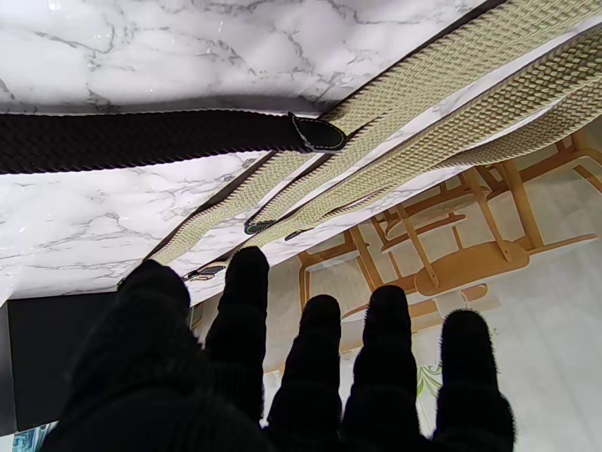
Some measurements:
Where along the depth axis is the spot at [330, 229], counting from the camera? 50.0cm.
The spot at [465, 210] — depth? 58.8cm.
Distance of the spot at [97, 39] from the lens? 14.3cm.
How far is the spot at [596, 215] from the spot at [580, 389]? 25.3cm.
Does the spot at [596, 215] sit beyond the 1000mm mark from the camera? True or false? False.
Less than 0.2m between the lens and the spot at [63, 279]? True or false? False.
